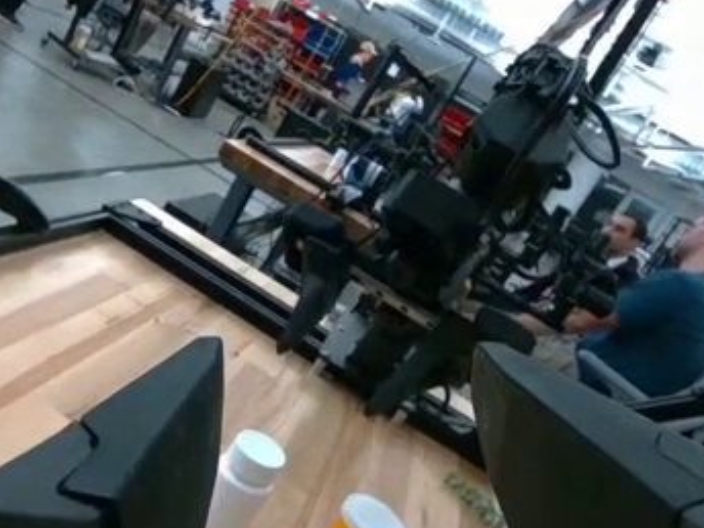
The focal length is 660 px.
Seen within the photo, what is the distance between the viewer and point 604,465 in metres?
0.073

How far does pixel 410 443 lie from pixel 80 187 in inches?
129.07

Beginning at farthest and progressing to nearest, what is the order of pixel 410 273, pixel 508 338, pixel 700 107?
pixel 700 107, pixel 410 273, pixel 508 338

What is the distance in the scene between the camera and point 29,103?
4.438 metres

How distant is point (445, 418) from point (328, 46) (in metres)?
4.656

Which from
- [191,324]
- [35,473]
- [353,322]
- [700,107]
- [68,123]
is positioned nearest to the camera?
[35,473]

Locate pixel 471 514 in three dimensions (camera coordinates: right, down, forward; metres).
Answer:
(0.116, 0.246, 0.662)

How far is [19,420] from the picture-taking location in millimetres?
434

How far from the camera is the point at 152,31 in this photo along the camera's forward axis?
5.215 meters

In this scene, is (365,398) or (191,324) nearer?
(191,324)

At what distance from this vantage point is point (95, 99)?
17.196ft

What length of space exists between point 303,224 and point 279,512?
22.1cm

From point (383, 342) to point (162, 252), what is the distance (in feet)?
0.962

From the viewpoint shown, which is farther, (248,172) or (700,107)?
(700,107)

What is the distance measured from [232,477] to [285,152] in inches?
75.47

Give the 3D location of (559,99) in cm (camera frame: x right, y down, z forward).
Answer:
(13.8, -11.0, 45.5)

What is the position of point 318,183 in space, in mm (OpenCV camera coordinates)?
(-110, -253, 2071)

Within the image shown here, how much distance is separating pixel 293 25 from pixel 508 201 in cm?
505.5

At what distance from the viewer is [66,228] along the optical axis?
0.721 metres

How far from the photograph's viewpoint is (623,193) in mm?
5038

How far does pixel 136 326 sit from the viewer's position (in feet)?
2.088

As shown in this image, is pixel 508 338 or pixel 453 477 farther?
pixel 453 477

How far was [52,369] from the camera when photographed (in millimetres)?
504
